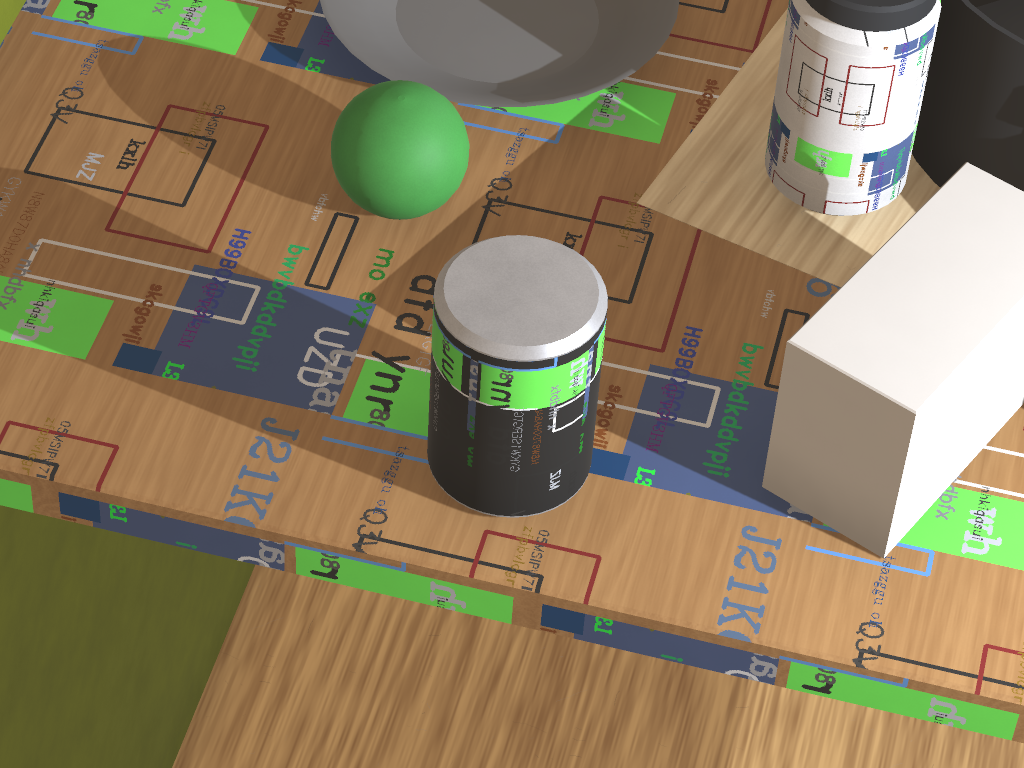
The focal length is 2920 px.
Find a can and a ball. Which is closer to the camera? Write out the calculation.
Can: pixel (515, 374), depth ≈ 122.1 cm
Ball: pixel (399, 149), depth ≈ 137.0 cm
Comparison: 122.1 < 137.0
Answer: can
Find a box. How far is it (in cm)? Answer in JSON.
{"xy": [906, 367], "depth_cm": 123.4}
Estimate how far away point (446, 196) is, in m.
1.395
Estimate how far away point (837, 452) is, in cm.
126.5
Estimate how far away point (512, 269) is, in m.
1.244
